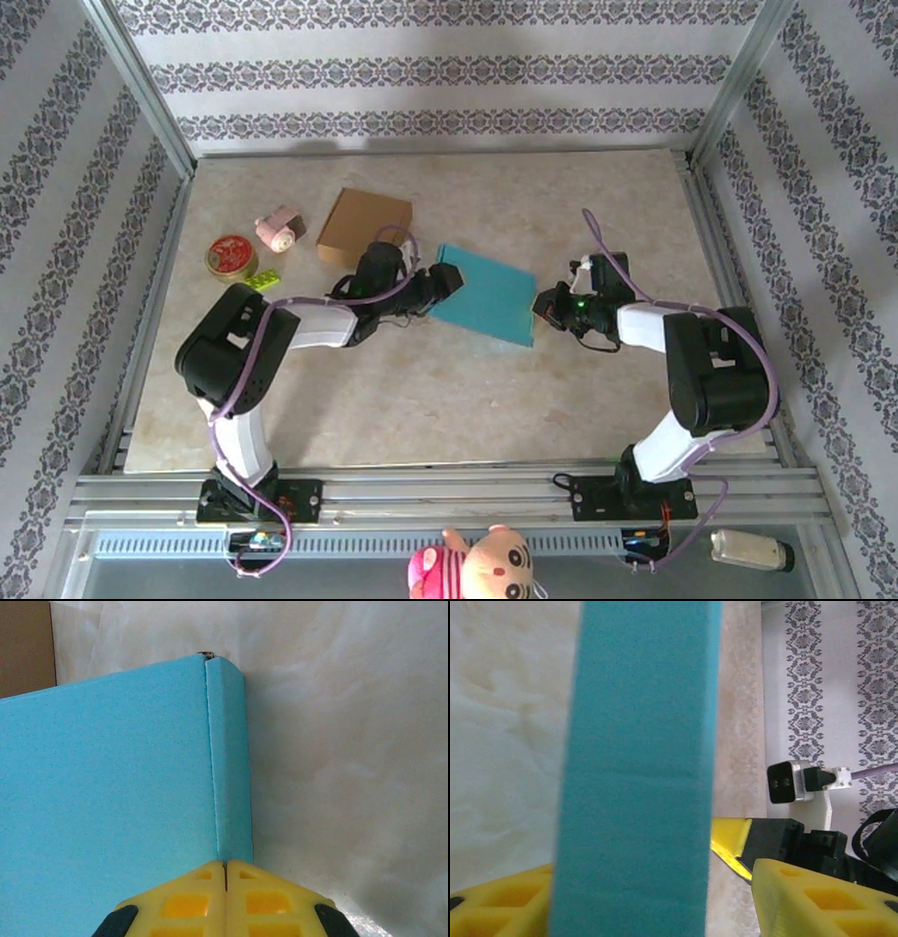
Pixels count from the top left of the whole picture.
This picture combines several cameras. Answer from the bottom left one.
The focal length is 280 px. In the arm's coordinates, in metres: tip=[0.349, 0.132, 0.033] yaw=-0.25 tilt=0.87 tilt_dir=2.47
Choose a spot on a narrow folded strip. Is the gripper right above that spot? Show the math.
Narrow folded strip: at (231, 755)
Going straight down, the gripper lands at: (271, 854)
Error right in the image ≈ -0.004 m
Error up in the image ≈ 0.040 m
Image right, in the arm's axes = (cos(yaw), sin(yaw)) = (cos(-0.25), sin(-0.25)) = (0.969, -0.247)
Image up, in the arm's axes = (-sin(yaw), cos(yaw)) = (0.247, 0.969)
Move = error right × image right + error up × image up = -0.004 × (0.969, -0.247) + 0.040 × (0.247, 0.969) = (0.006, 0.040) m
New position = tip + move = (0.349, 0.132) + (0.006, 0.040) = (0.355, 0.172) m
Distance to move = √(0.006² + 0.040²) = 0.040 m
Lined up (within 0.02 m)? 0.040 ≥ 0.02, so no
